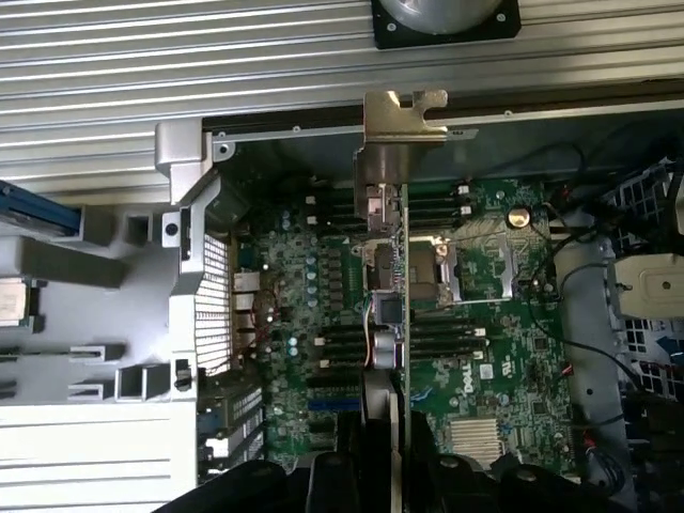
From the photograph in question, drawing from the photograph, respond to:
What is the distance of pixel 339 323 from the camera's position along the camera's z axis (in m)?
0.41

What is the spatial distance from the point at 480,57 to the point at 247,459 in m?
0.47

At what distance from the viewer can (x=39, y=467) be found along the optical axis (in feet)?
1.40

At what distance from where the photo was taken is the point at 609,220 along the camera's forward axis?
1.275ft

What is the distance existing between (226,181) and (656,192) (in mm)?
346

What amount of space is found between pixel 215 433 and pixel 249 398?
6.0cm

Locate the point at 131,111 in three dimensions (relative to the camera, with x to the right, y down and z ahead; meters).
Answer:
(-0.236, -0.169, 0.471)

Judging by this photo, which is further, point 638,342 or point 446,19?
point 446,19

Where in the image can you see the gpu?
(390, 310)

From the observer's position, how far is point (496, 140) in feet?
1.03

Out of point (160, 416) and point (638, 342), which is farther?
point (160, 416)

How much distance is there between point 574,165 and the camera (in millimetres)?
382

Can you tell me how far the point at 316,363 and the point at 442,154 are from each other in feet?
0.73

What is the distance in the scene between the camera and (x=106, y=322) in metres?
0.43

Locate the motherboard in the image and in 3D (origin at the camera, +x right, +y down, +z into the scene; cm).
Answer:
(492,353), at (14.2, 8.7, 39.5)

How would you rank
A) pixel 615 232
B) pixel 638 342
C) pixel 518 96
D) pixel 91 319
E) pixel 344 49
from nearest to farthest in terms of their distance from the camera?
1. pixel 518 96
2. pixel 638 342
3. pixel 615 232
4. pixel 91 319
5. pixel 344 49

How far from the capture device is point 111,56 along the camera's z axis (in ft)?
1.58

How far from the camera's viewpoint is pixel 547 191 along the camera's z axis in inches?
16.34

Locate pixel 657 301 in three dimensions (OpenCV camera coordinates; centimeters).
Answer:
(23.8, 3.0, 31.3)
